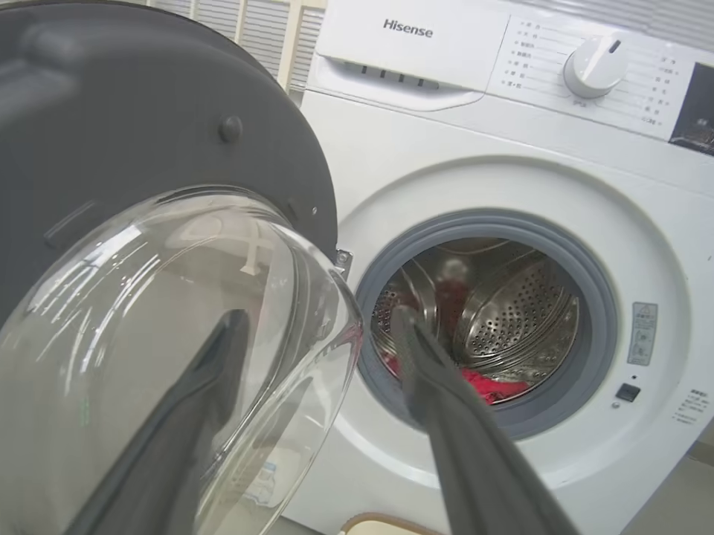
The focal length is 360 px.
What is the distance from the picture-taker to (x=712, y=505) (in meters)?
1.11

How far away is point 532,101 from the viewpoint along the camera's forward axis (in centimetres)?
42.5

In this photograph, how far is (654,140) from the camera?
0.41 m

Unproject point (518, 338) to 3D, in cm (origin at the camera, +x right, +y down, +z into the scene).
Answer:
(36.8, 16.6, 85.8)

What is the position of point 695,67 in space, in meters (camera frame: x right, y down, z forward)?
(0.350, -0.208, 0.395)

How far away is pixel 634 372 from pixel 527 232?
0.782 ft

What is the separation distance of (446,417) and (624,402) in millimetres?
575

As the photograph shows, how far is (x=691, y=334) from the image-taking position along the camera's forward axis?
1.484ft

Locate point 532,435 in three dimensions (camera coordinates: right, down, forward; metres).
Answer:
(0.257, 0.248, 0.537)

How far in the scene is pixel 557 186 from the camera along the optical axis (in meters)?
0.45

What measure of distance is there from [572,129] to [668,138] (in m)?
0.10

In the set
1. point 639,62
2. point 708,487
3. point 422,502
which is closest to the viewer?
point 639,62

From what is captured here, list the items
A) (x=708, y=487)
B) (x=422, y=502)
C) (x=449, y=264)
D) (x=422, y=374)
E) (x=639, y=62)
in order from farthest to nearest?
(x=708, y=487), (x=449, y=264), (x=422, y=502), (x=639, y=62), (x=422, y=374)

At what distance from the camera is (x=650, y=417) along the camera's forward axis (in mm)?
490

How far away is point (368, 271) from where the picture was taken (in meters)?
0.52

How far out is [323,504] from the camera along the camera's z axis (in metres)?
0.62

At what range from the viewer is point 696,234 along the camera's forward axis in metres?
0.43

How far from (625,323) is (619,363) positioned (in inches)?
2.25

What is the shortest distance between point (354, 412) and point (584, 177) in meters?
0.45

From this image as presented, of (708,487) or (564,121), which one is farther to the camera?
(708,487)

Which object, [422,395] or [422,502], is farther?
[422,502]

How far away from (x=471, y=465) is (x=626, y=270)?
509 mm
